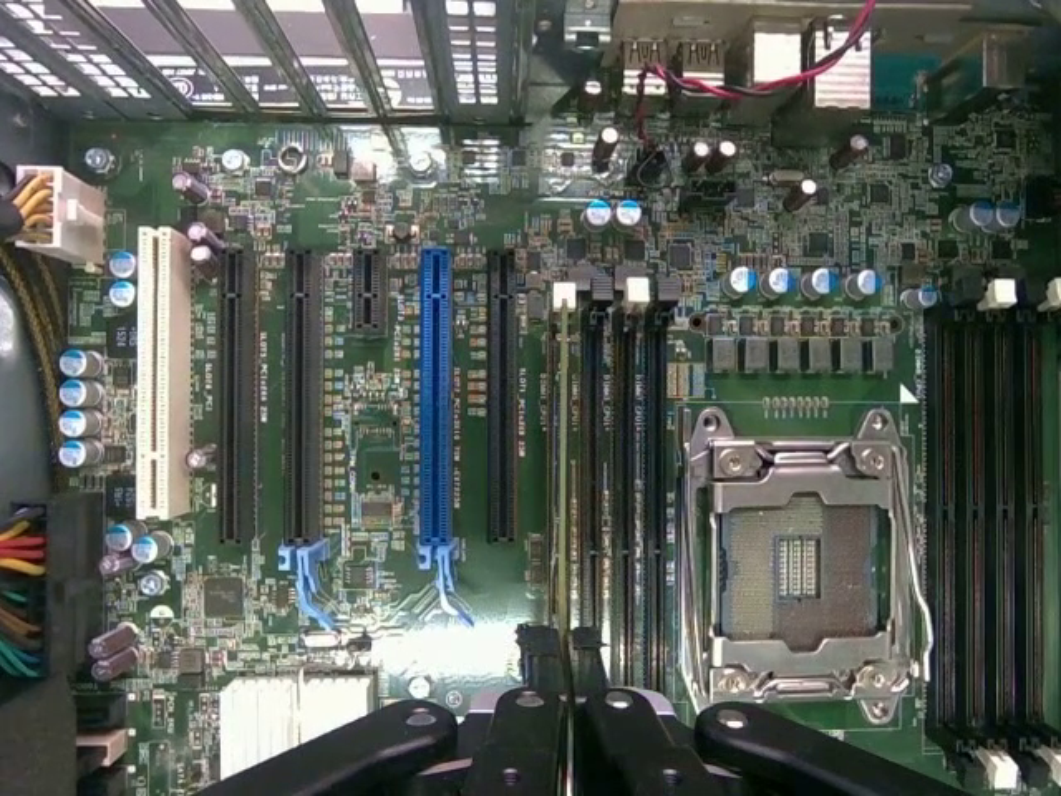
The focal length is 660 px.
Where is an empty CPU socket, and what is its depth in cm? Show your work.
Position in the image: (803, 554)
Endpoints: (803, 698), (806, 437)
Span in the image = sqrt((806 - 803)**2 + (698 - 437)**2) = 261 px
Actual span ~ 8.3 cm
Distance from the camera = focal length * actual span / span in the image = 660 * 8.3 / 261 = 21.0 cm
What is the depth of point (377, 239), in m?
0.206
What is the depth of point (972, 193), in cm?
21.5
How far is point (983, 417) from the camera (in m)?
0.212
